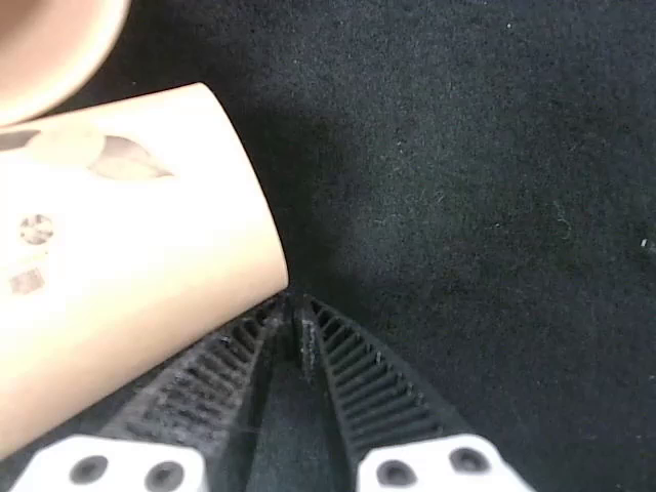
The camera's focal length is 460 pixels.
(1) From the camera's viewpoint, is point (614, 245) closer in than point (17, 158)? Return a boolean.
Solution: False
(2) Please tell me the depth of point (596, 442) as seen from the camera.
Solution: 16.2 centimetres
(3) How far away does point (83, 317) sit from the point where this was shot?
Solution: 9.2 centimetres
(4) Looking at this photo, is point (323, 253) or point (218, 229) farther from where the picture was taken?
Solution: Point (323, 253)
(5) How much distance lies between point (218, 229) and point (579, 466), point to point?
Solution: 15.0 centimetres
(6) Please tell me the depth of point (579, 466) as seen from the camera.
Solution: 16.1 centimetres
